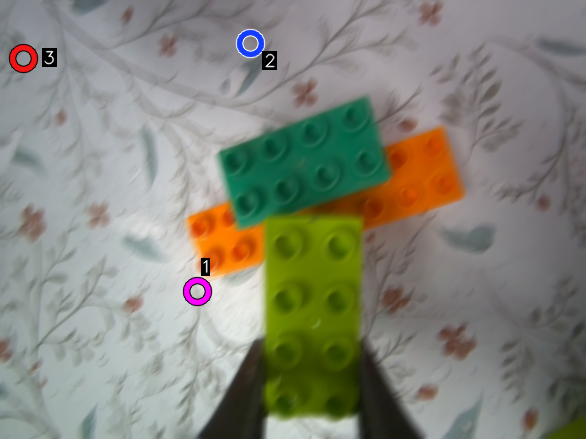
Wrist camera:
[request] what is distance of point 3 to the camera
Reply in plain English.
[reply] Somewhere near 16.8 centimeters.
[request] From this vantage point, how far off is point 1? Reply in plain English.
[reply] Around 14.7 centimeters.
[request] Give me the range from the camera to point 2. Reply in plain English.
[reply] I'd estimate 14.1 centimeters.
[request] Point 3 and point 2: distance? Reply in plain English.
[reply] Close to 15.1 centimeters.
